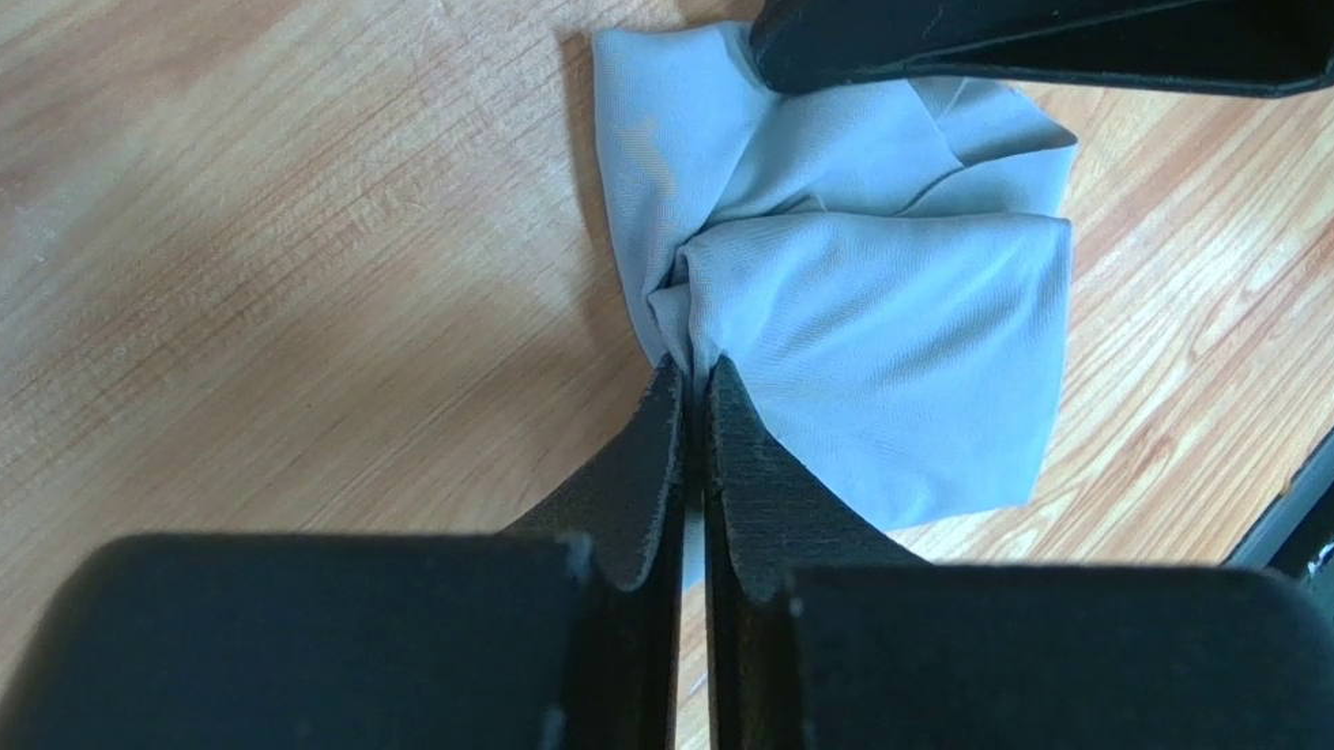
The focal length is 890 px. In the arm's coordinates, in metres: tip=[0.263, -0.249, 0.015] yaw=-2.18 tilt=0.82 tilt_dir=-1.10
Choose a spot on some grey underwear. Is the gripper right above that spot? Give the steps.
Grey underwear: pixel (882, 311)
Spot straight below the gripper: (674, 366)
Offset right in the picture ≈ 0.031 m
Offset up in the picture ≈ 0.011 m
Picture right, in the arm's axes = (cos(yaw), sin(yaw)) = (cos(-2.18), sin(-2.18)) = (-0.572, -0.820)
Picture up, in the arm's axes = (-sin(yaw), cos(yaw)) = (0.820, -0.572)
Move = offset right × picture right + offset up × picture up = 0.031 × (-0.572, -0.820) + 0.011 × (0.820, -0.572) = (-0.009, -0.032) m
Goal = tip + move = (0.263, -0.249) + (-0.009, -0.032) = (0.254, -0.281) m
Length of the move = √((-0.009)² + (-0.032)²) = 0.033 m
Lined up (within 0.02 m)? 0.033 ≥ 0.02, so no
